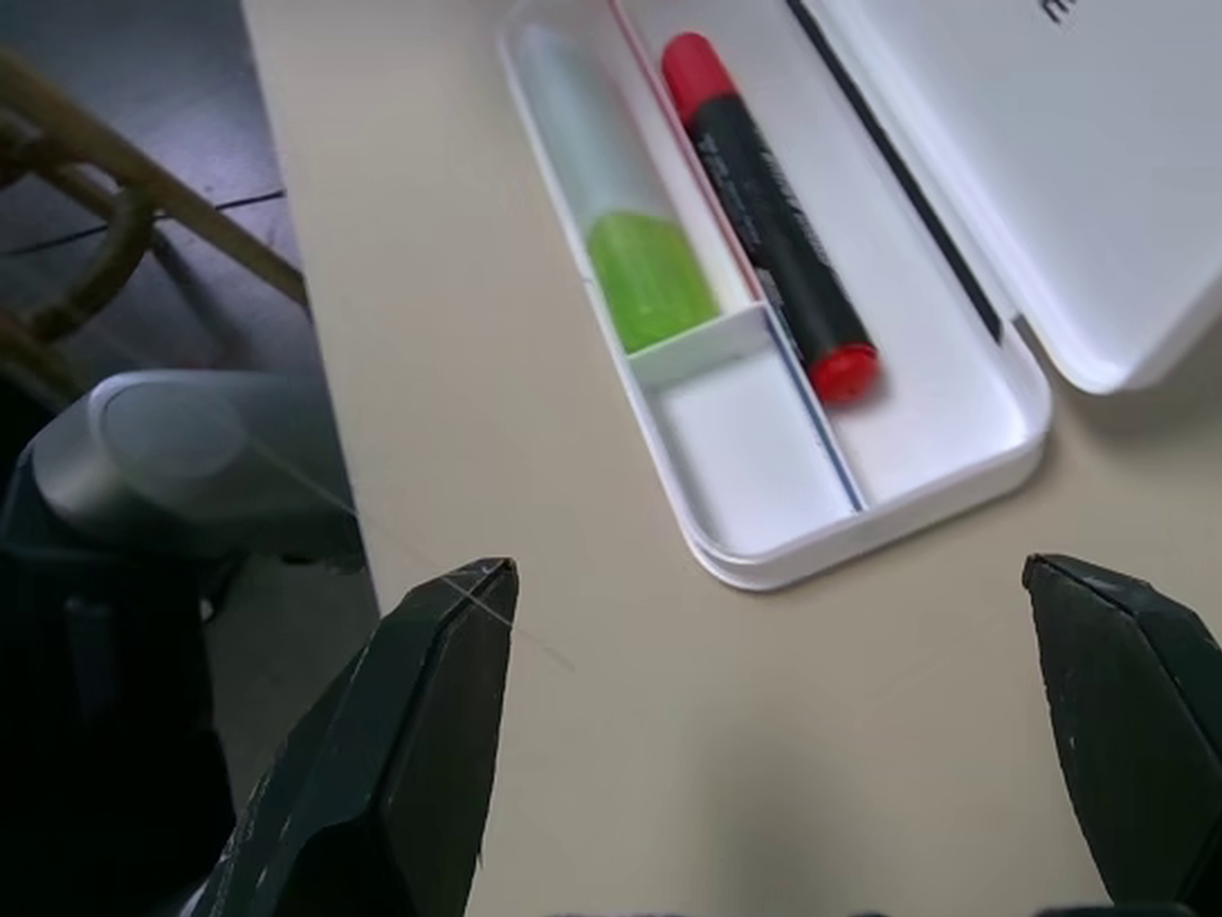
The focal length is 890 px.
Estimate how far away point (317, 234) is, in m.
0.260
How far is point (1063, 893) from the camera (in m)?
0.169
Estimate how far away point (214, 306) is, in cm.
120.2
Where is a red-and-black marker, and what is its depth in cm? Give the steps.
Location: (755, 196)
Edge pixels: (738, 233), (798, 202)
Span in the image = √((798 − 738)² + (233 − 202)²) = 68 px
True span ≈ 1.7 cm
Distance = focal length × true span ÷ span in the image = 890 × 1.7 ÷ 68 = 22.2 cm
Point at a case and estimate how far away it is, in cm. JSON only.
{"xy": [1056, 180], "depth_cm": 18.7}
